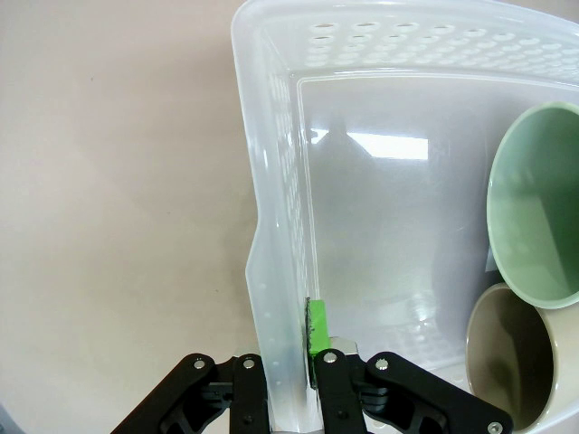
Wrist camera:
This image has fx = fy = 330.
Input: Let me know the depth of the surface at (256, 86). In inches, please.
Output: 3.5
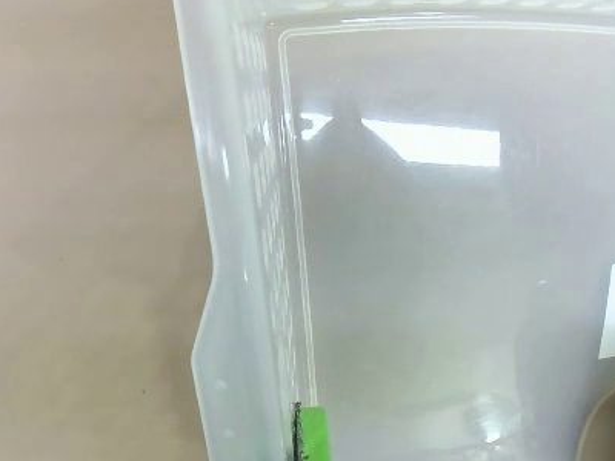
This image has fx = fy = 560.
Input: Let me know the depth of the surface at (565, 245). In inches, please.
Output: 6.7
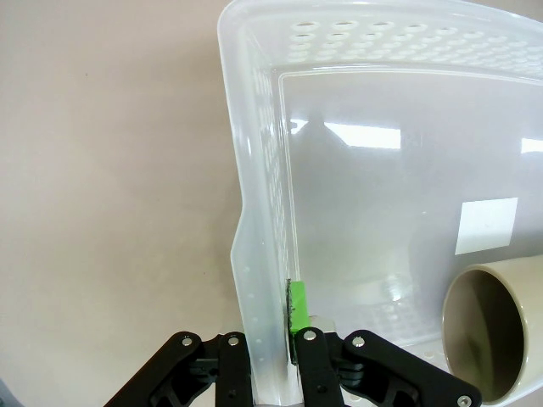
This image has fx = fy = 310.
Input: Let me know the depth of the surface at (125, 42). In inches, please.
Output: 5.6
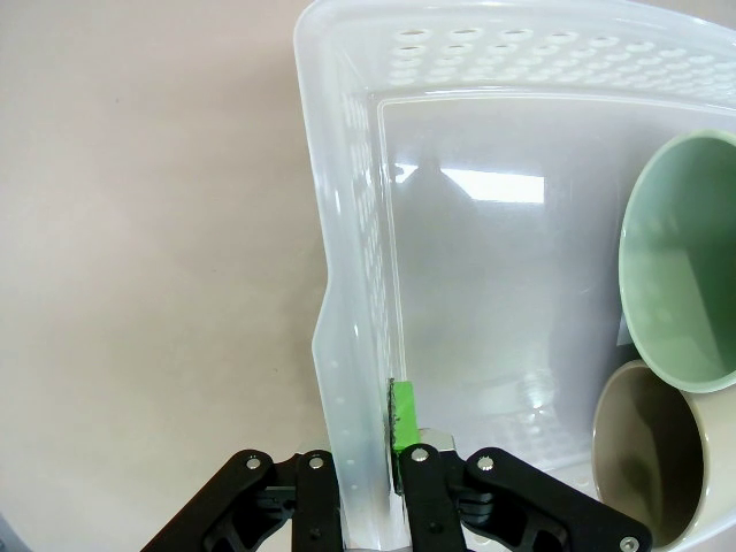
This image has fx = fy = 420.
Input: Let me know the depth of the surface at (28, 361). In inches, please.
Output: 8.0
